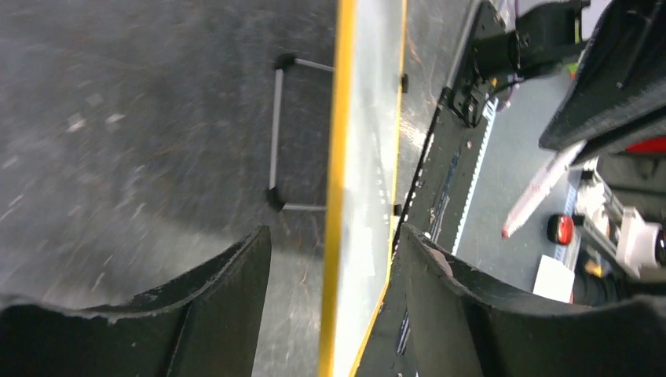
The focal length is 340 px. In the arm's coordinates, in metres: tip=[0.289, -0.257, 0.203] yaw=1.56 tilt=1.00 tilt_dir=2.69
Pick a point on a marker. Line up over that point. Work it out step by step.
Marker: pixel (554, 169)
Spot straight below the gripper: (333, 232)
Gap right in the picture ≈ 0.111 m
Gap up in the picture ≈ 0.028 m
Picture right, in the arm's axes = (cos(yaw), sin(yaw)) = (cos(1.56), sin(1.56)) = (0.011, 1.000)
Picture up, in the arm's axes = (-sin(yaw), cos(yaw)) = (-1.000, 0.011)
Move = gap right · picture right + gap up · picture up = 0.111 · (0.011, 1.000) + 0.028 · (-1.000, 0.011) = (-0.027, 0.111) m
Target = tip + move = (0.289, -0.257) + (-0.027, 0.111) = (0.262, -0.146) m
Length of the move = √((-0.027)² + 0.111²) = 0.114 m
Lined up before the move (within 0.02 m)? 0.114 ≥ 0.02, so no
